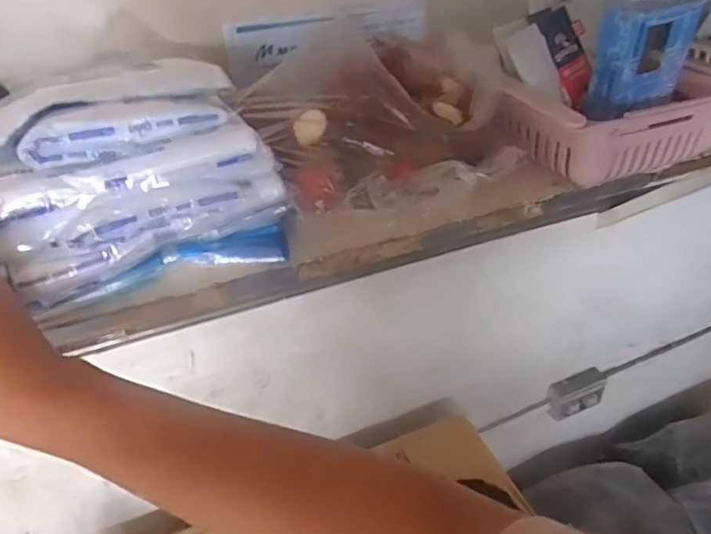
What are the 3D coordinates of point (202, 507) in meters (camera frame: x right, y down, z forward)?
(-0.073, 0.115, 0.272)

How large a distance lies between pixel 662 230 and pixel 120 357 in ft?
3.578

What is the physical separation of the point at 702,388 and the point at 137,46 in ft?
4.410

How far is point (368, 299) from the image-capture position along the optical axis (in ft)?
2.772

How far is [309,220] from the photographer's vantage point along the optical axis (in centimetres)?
38.3

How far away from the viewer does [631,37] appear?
1.353 feet

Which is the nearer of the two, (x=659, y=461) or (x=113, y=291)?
(x=113, y=291)

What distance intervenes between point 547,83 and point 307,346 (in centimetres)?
52.0

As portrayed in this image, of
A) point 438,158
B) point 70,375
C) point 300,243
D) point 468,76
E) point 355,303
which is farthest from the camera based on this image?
point 355,303

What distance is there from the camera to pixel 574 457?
4.220ft

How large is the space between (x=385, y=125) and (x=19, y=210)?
23.8 centimetres

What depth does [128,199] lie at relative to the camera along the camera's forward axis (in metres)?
0.326

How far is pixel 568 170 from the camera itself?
0.448m

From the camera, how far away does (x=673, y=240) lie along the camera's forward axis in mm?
1200

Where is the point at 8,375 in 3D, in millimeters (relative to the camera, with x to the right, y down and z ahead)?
(-155, 49, 258)

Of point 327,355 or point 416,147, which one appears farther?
point 327,355

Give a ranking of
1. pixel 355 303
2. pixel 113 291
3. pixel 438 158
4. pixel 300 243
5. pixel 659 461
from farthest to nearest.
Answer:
pixel 659 461
pixel 355 303
pixel 438 158
pixel 300 243
pixel 113 291

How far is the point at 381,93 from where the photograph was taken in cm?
41.9

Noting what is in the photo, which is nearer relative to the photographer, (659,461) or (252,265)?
(252,265)

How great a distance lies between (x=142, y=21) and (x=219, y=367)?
45.1 centimetres

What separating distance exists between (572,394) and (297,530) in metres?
1.001

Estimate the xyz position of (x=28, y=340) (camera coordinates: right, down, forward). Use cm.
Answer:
(-15.2, 3.4, 26.8)

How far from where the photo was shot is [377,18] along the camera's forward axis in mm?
630
